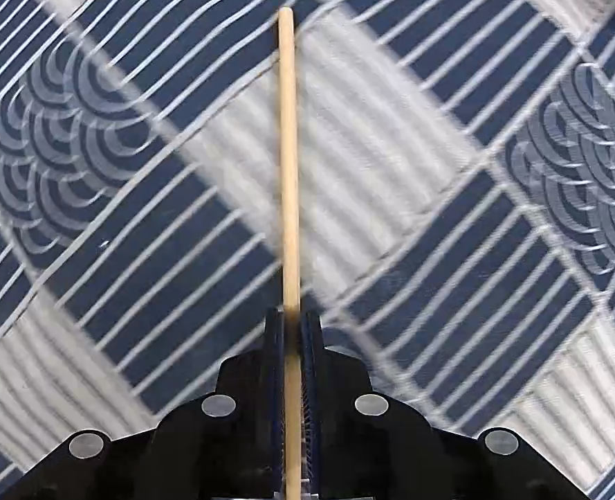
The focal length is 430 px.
Of the point at (240, 486) and the point at (148, 421), the one sitting further away is the point at (148, 421).
The distance from the camera to the point at (607, 34) is 0.139 m.
The point at (47, 338) appears at a camera distance of 0.136 m.
From the viewpoint of this photo, the point at (59, 3) is 0.135 m away.
The point at (553, 99) is at a depth of 0.139 m.
